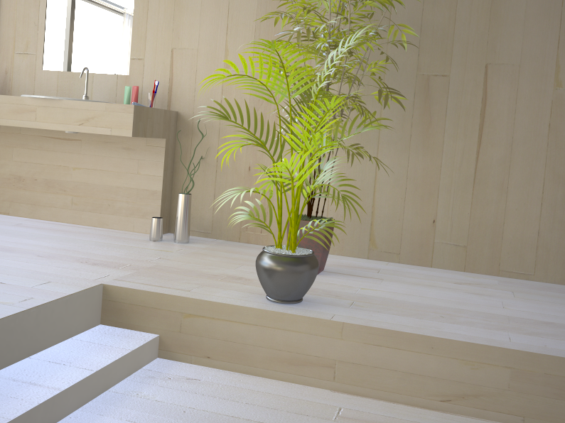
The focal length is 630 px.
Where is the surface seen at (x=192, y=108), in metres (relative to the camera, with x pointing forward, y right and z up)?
(3.92, -0.56, 0.65)

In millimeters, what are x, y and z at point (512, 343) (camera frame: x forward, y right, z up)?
(2255, 820, -470)

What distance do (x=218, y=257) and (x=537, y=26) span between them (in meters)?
2.12

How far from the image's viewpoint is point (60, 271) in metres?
2.79

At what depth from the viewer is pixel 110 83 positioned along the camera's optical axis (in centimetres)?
407

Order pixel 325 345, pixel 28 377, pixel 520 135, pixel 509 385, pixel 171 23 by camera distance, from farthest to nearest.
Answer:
pixel 171 23 → pixel 520 135 → pixel 325 345 → pixel 509 385 → pixel 28 377

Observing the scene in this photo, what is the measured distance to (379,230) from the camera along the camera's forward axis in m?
3.65

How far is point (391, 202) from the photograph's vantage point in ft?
11.8

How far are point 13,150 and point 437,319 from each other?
3.03 meters

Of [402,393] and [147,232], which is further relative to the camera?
[147,232]

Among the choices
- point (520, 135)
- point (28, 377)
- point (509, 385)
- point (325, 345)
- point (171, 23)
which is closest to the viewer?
point (28, 377)

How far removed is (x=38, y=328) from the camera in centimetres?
227

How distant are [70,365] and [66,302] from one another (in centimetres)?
29

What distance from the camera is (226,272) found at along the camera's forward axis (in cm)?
303

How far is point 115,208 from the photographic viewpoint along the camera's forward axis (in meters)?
3.98

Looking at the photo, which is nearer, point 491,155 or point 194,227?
point 491,155

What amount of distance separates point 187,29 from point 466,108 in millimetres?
1766

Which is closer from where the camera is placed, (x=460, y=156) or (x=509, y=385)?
(x=509, y=385)

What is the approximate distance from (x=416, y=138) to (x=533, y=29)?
2.79ft

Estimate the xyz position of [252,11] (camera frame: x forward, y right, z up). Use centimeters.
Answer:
(375, -18, 121)

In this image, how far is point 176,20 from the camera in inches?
154

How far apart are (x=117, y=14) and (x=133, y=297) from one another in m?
2.20

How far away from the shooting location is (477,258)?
3.50m
